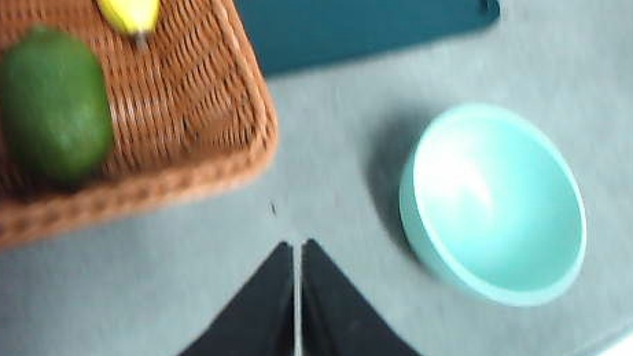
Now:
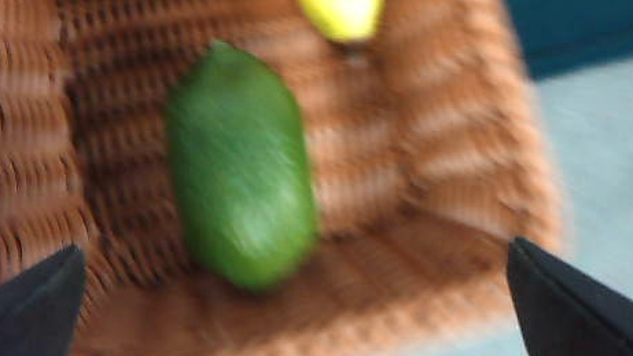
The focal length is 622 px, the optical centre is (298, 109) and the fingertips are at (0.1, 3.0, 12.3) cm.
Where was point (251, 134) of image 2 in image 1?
[61, 70]
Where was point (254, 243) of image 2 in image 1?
[64, 139]
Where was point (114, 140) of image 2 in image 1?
out of view
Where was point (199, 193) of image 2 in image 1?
[22, 106]
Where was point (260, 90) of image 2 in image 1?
[69, 47]
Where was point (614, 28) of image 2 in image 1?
[331, 43]
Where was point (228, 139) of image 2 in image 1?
[44, 74]
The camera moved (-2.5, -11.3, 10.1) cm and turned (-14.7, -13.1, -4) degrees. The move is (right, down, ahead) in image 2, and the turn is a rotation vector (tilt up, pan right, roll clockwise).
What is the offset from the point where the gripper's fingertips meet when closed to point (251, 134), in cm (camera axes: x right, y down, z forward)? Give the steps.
Same point in image 1: (61, 70)
Lens distortion: small
With the camera's turn undone = (61, 70) rotated by (14.7, 13.1, 4) degrees = (215, -102)
Disparity in y = -102 - 134 = -236 px
Pixels from centre = -102 - 109 = -211 px
Depth = (focal length × move down - pixels from centre × move ahead) / disparity = (622 × (-11.3) - (-211) × 10.1) / (-236) = (-7028.6 - (-2131.1)) / (-236) = -4897.5 / (-236) = 20.8 cm
Right of the camera = (x - centre x) × depth / focal length = (251 - 298) × 20.8 / 622 = -1.6 cm
Down from the camera = (y - centre y) × depth / focal length = (134 - 109) × 20.8 / 622 = 0.8 cm
Offset = (right, down, depth) - fingertips = (-1.6, 0.8, 20.8) - (0.1, 3.0, 12.3) = (-1.7, -2.2, 8.5) cm
Would the fingertips close on that exact spot? no
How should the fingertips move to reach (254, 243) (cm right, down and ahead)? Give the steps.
Same point in image 1: (64, 139)
Lens distortion: small
With the camera's turn undone = (64, 139) rotated by (14.7, 13.1, 4) degrees = (217, -31)
Disparity in y = -31 - 243 = -274 px
Pixels from centre = -31 - 109 = -140 px
Depth = (focal length × move down - pixels from centre × move ahead) / disparity = (622 × (-11.3) - (-140) × 10.1) / (-274) = (-7028.6 - (-1414)) / (-274) = -5614.6 / (-274) = 20.5 cm
Right of the camera = (x - centre x) × depth / focal length = (254 - 298) × 20.5 / 622 = -1.5 cm
Down from the camera = (y - centre y) × depth / focal length = (243 - 109) × 20.5 / 622 = 4.4 cm
Offset = (right, down, depth) - fingertips = (-1.5, 4.4, 20.5) - (0.1, 3.0, 12.3) = (-1.6, 1.4, 8.2) cm
Would the fingertips close on that exact spot? no
